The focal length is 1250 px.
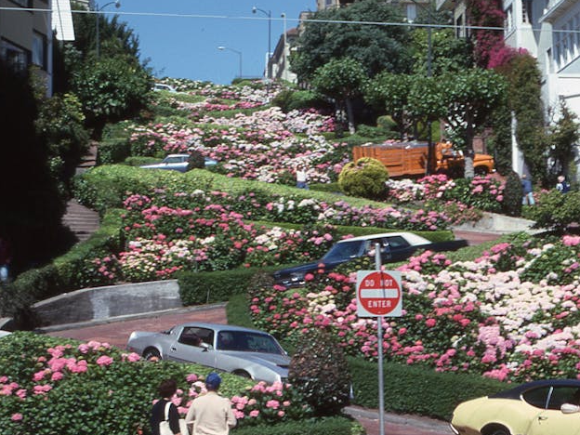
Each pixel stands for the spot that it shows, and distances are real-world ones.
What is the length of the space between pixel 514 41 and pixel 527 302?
35600mm

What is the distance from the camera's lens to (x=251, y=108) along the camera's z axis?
252 feet

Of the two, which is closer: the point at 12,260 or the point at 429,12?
the point at 12,260

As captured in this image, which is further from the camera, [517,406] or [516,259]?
[516,259]

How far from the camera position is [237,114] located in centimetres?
7119

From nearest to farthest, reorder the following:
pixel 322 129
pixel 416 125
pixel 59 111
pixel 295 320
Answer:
1. pixel 295 320
2. pixel 59 111
3. pixel 416 125
4. pixel 322 129

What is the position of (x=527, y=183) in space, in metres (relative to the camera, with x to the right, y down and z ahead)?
(8.73, -1.25, 45.61)

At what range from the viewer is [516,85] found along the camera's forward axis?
54.0 m

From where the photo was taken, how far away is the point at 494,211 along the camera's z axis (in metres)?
44.5

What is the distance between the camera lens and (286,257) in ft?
114

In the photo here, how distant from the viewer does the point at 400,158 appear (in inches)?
2005

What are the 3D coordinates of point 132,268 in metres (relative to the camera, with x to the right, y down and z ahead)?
(-4.15, 1.33, 33.14)

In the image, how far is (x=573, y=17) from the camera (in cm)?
5253

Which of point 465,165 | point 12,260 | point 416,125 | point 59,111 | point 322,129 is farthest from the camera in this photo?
point 322,129

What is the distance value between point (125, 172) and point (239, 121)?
26808 millimetres

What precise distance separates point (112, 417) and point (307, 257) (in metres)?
18.6

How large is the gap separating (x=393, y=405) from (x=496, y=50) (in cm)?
4284

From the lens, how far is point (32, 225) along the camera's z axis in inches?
1330

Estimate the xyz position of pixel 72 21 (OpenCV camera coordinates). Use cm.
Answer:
(-1232, -1108, 7129)

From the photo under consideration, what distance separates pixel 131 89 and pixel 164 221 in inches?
858

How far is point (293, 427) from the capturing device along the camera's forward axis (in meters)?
16.0

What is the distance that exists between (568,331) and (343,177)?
23.9m

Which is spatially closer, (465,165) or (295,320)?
(295,320)
